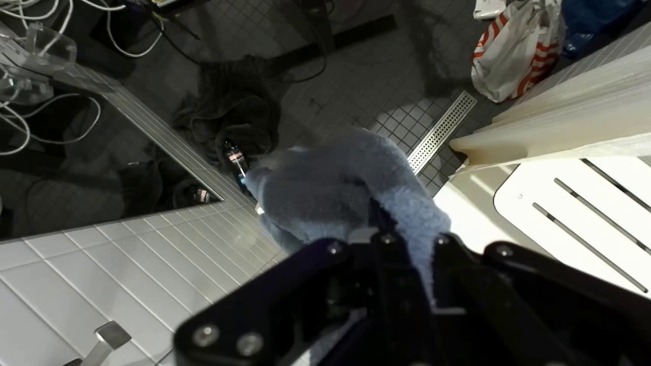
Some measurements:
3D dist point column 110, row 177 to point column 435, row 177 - 1.5 m
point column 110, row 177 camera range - 1.8 m
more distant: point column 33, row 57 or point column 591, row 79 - point column 33, row 57
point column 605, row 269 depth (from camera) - 1.0 m
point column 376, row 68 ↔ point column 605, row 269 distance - 1.1 m
